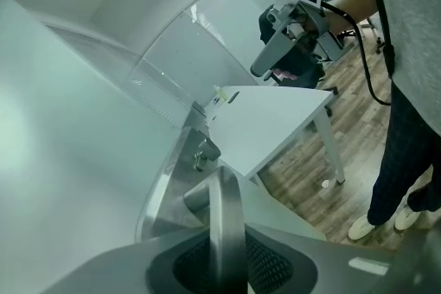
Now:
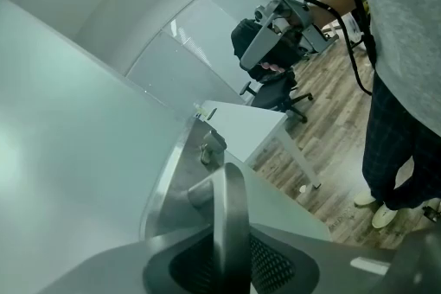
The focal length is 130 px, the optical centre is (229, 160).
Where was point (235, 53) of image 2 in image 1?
[261, 37]
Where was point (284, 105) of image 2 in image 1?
hidden
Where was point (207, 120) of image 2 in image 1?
[227, 105]
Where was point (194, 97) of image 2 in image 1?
[214, 81]
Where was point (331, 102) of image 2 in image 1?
[357, 98]
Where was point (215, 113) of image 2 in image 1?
[237, 97]
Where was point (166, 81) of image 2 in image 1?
[184, 64]
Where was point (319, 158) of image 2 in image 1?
[344, 153]
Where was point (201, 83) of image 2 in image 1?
[221, 68]
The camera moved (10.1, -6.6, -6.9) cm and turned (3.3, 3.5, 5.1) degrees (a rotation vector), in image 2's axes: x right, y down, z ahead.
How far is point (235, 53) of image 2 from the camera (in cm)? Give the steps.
In image 1: (261, 37)
Lens distortion: too large to triangulate
Estimated depth ≈ 128.4 cm
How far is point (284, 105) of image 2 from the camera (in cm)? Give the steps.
In image 1: hidden, so can't triangulate
Estimated depth ≈ 143.6 cm
